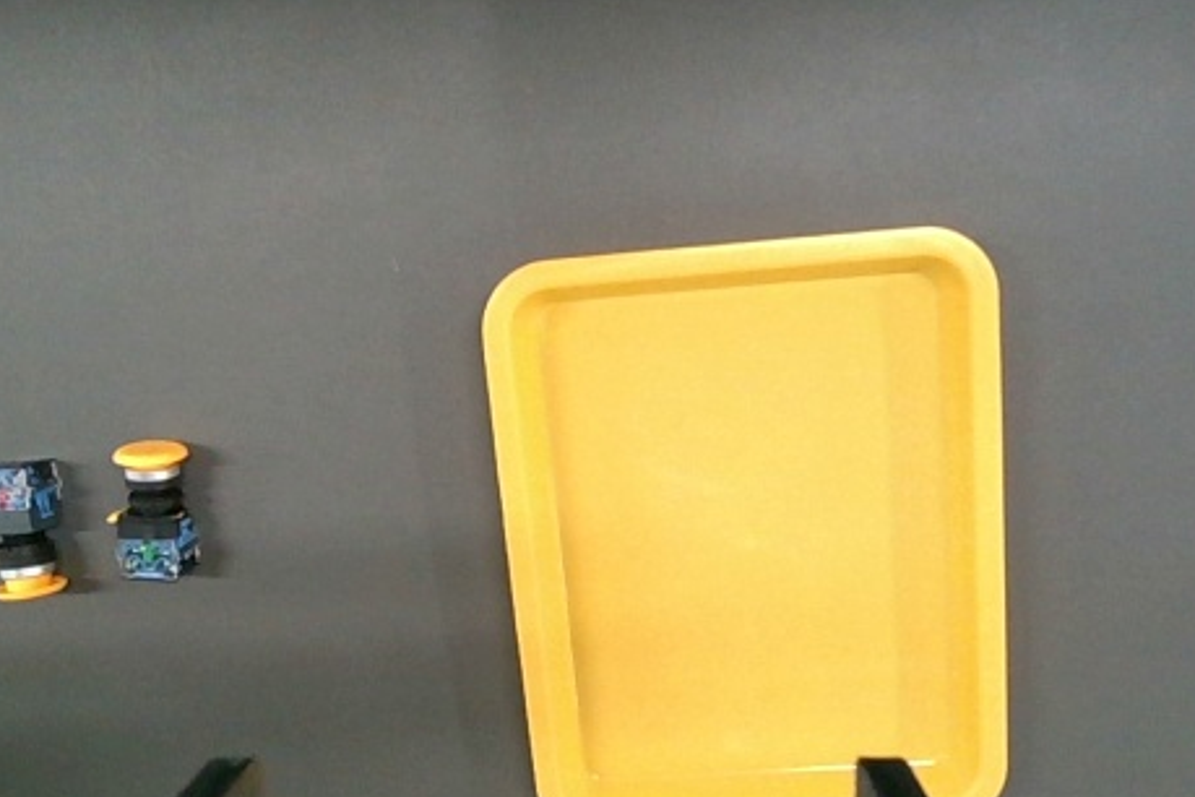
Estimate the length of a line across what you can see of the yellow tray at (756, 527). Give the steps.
True span ≈ 26.5 cm
Edge pixels: (509, 560), (1003, 521)
Span in pixels = sqrt((1003 - 509)^2 + (560 - 521)^2) = 496 px
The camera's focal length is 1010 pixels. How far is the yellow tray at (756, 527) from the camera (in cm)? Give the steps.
Distance = focal length * true span / span in pixels = 1010 * 26.5 / 496 = 54.0 cm
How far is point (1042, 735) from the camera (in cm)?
58.1
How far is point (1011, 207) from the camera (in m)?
0.526
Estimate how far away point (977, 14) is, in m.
0.509
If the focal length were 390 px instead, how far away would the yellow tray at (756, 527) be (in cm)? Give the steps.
Distance = focal length * true span / span in pixels = 390 * 26.5 / 496 = 20.8 cm
